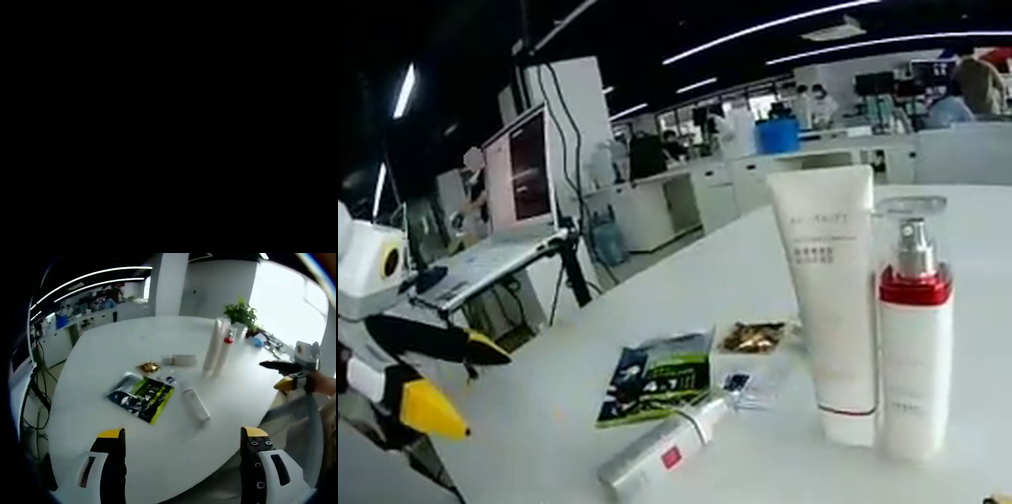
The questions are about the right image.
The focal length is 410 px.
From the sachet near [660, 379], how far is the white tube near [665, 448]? 5.2 in
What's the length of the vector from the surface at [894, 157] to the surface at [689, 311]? 81.5 in
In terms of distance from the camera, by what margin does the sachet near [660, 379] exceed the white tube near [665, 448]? 5.1 in
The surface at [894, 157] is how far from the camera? 82.0 in
